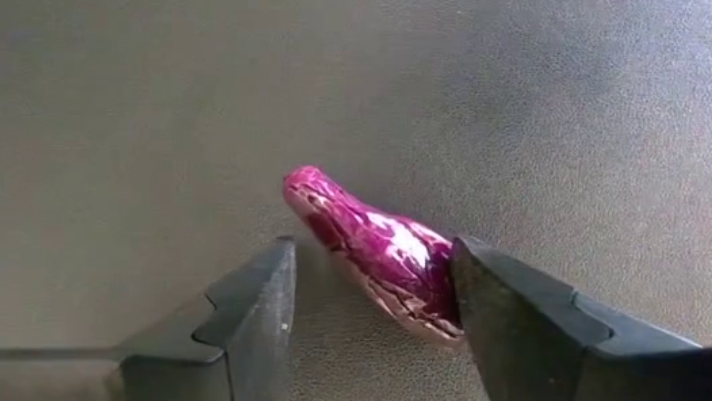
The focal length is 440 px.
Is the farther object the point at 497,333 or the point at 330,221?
the point at 330,221

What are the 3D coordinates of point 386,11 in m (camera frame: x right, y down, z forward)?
(0.009, -0.055, 0.127)

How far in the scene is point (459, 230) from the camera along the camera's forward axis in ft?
0.376

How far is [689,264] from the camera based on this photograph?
0.113 m

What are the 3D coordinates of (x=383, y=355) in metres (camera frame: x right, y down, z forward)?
(0.007, 0.039, 0.111)

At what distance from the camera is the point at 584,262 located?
0.113 metres

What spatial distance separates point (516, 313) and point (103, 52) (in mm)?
131

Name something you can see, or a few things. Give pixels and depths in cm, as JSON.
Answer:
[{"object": "bench", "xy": [115, 80], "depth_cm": 12.5}]

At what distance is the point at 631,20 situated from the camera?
126mm

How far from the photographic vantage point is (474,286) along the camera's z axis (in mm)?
92

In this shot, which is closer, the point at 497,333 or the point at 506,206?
the point at 497,333

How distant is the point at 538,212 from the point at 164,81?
11.0 cm

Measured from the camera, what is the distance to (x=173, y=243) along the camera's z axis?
0.380 feet

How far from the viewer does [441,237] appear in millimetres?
114

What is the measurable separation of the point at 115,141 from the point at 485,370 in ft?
0.368

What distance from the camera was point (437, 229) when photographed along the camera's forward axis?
0.377 ft

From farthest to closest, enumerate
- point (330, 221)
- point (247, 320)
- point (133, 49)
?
point (133, 49) > point (330, 221) > point (247, 320)

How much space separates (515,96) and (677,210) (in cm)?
5.1
